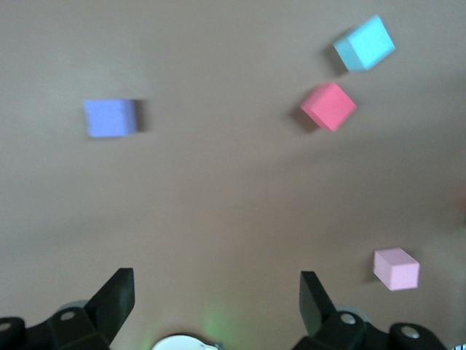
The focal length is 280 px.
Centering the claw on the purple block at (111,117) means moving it 0.195 m to the left and 0.136 m up.
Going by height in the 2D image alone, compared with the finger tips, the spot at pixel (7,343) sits lower.
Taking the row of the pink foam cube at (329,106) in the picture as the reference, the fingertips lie below it.
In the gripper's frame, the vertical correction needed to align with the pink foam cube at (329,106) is 0.158 m up.
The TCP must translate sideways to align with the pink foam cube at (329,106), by 0.173 m to the right.
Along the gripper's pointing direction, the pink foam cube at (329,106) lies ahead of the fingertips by 0.340 m.
